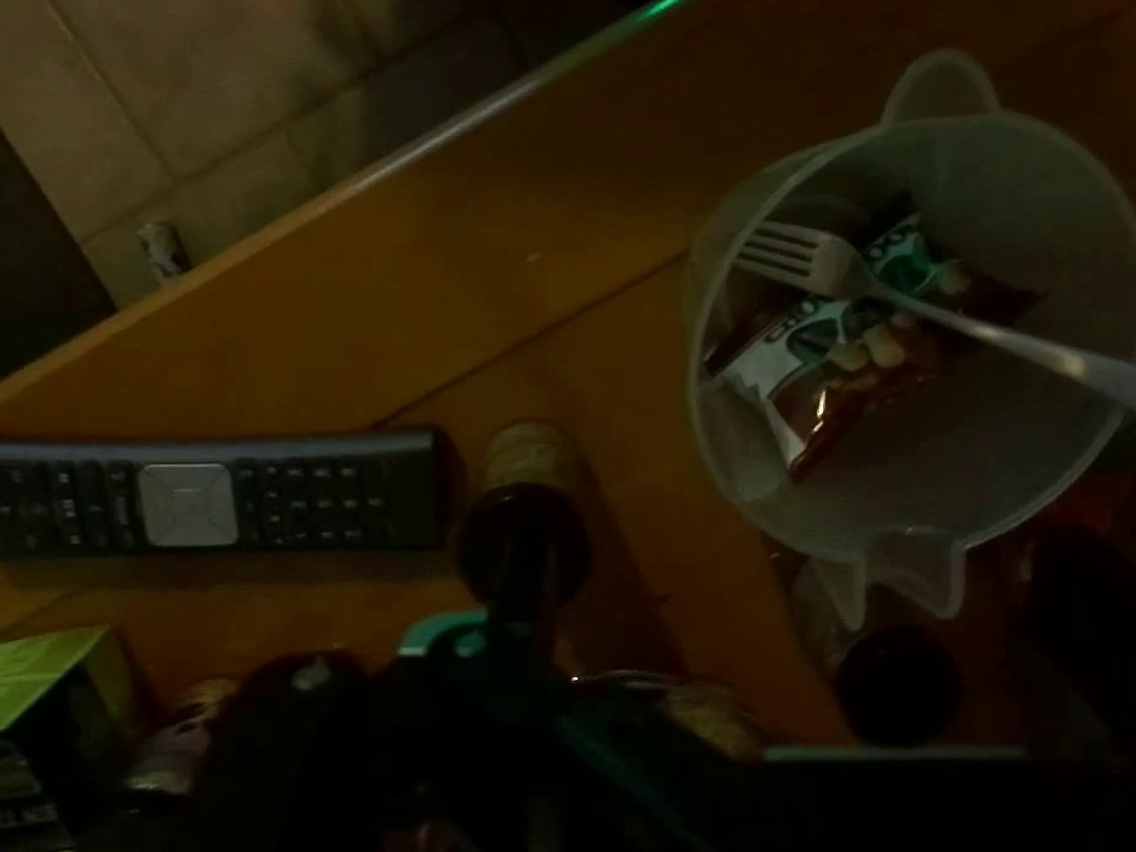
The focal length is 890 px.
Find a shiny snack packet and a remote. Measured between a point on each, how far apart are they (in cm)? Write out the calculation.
Shiny snack packet: at (818, 375), depth ~ 32.2 cm
Remote: at (189, 498), depth ~ 35.0 cm
Difference across the image ~ 24.5 cm
Depth difference = 35.0 - 32.2 = 2.8 cm
Total distance = sqrt(difference across the image**2 + depth difference**2) = sqrt(24.5**2 + 2.8**2) = 24.7 cm
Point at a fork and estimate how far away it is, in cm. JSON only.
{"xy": [1015, 340], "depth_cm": 27.2}
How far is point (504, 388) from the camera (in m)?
0.376
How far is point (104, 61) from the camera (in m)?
1.090
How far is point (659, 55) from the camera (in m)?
0.340
